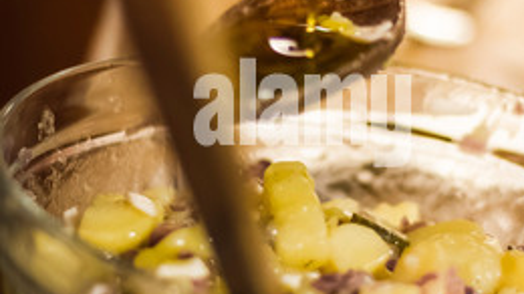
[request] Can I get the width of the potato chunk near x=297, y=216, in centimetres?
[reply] About 2.1 centimetres
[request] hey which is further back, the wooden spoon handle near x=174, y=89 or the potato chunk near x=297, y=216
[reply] The potato chunk
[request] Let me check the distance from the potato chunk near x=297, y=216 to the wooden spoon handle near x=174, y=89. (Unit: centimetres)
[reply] About 15.7 centimetres
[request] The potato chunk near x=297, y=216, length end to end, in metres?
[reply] About 0.046 metres
